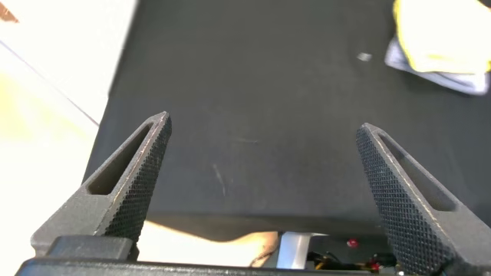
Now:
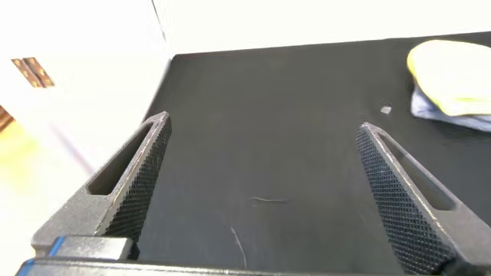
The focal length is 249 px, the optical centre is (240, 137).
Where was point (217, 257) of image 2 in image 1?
[201, 188]
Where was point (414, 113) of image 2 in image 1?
[387, 63]
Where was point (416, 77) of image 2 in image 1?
[398, 26]
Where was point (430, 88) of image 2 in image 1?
[408, 40]
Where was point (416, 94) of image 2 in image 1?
[393, 44]
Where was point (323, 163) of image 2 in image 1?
[297, 109]
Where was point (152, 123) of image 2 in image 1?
on the gripper
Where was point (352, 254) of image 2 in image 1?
[309, 188]
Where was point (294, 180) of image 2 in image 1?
[269, 124]
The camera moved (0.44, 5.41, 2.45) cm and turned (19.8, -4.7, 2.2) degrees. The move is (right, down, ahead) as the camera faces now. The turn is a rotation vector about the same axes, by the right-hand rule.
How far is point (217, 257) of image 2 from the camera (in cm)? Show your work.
Match in image 1: (201, 188)
Lens distortion: small
Corrected for the turn = (201, 188) rotated by (-19.8, 4.7, -2.2) degrees = (222, 289)
Disparity in y = 289 - 257 = 32 px
Pixels from centre = 289 - 137 = 152 px
Depth = (focal length × move down - pixels from centre × move ahead) / disparity = (249 × 5.41 - 152 × 2.45) / 32 = (1347.09 - 372.4) / 32 = 974.69 / 32 = 30.5 cm
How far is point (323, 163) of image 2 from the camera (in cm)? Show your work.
Match in image 1: (297, 109)
Lens distortion: small
Corrected for the turn = (297, 109) rotated by (-19.8, 4.7, -2.2) degrees = (321, 194)
Disparity in y = 194 - 163 = 31 px
Pixels from centre = 194 - 137 = 57 px
Depth = (focal length × move down - pixels from centre × move ahead) / disparity = (249 × 5.41 - 57 × 2.45) / 31 = (1347.09 - 139.65) / 31 = 1207.44 / 31 = 38.9 cm
